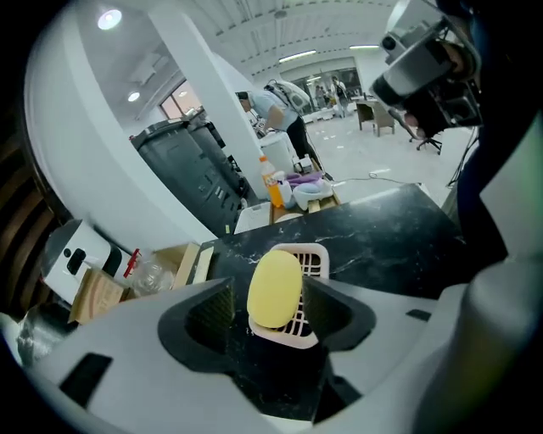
camera depth of the spot at (354, 179) ... 147.0 centimeters
estimated 3D distance, the soap located at (273, 289) to the spot at (321, 281) ... 6.2 centimeters
foreground pick, the soap located at (273, 289) vs the spot at (321, 281) ... The spot at (321, 281)
more distant: the spot at (186, 200) or the spot at (326, 111) ... The spot at (326, 111)
the spot at (193, 128) vs the spot at (355, 172) nearer ... The spot at (193, 128)
depth of the spot at (330, 286) ... 8.0 centimeters
